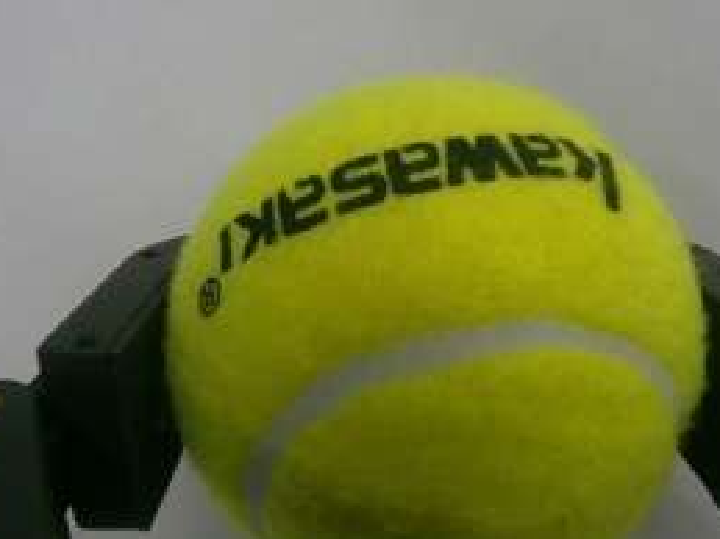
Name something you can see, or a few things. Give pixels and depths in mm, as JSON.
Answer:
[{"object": "tennis ball", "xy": [432, 340], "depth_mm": 55}]

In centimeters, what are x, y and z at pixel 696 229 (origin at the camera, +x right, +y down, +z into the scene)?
(6.6, -0.8, 11.7)

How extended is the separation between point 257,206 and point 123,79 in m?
0.089

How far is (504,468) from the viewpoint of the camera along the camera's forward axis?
0.056 meters

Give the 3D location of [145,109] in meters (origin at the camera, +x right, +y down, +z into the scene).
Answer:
(-0.046, -0.035, 0.133)

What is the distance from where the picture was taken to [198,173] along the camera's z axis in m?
0.128

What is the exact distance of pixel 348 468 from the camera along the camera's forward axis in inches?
2.28

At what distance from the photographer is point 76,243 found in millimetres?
127

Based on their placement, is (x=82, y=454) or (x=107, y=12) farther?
(x=107, y=12)

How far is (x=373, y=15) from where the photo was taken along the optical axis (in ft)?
0.440

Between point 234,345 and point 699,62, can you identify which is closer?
point 234,345

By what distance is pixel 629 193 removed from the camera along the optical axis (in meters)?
0.064

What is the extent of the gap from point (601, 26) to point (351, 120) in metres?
0.091

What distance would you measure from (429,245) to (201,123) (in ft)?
0.296

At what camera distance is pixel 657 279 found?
61 mm

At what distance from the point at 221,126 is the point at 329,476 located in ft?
0.301

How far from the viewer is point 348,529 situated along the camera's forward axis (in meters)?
0.060
